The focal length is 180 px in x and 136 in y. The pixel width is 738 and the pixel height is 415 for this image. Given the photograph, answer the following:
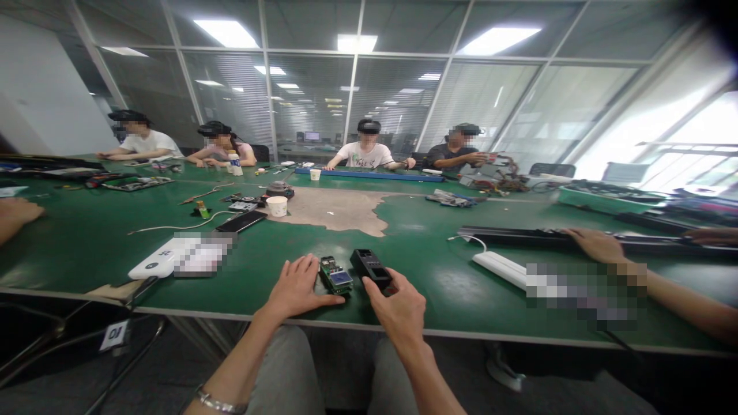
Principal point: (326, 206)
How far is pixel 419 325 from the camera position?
0.263 meters

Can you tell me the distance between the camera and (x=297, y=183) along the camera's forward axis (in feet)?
4.222

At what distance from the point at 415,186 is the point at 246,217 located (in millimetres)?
1312

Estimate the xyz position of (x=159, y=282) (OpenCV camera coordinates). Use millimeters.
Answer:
(-338, 204, 362)

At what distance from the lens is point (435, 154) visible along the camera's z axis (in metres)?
1.894

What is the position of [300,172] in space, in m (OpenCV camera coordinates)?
(-0.204, -0.369, 1.448)

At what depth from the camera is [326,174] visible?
1.314 m

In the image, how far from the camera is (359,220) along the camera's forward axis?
68.8 centimetres

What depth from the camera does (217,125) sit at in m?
1.490

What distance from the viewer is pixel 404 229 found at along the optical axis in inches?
25.44

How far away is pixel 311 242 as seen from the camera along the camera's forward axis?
527mm

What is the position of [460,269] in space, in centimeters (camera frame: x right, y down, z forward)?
(35.0, 21.5, 46.2)

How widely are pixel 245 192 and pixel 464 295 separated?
95.4 cm

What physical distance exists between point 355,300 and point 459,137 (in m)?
2.007

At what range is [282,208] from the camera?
66.1cm

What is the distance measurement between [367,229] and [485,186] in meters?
1.169

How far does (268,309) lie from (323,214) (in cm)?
48.3
